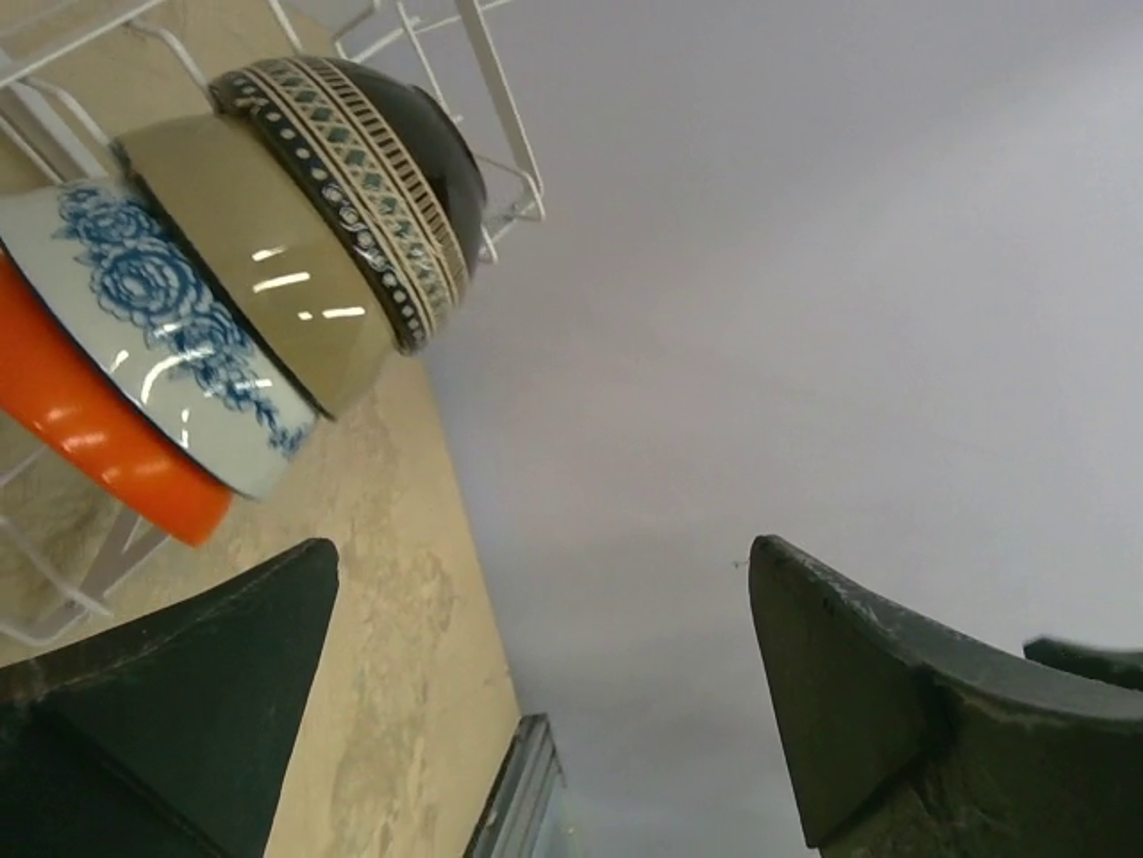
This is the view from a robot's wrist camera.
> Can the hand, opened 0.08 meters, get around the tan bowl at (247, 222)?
yes
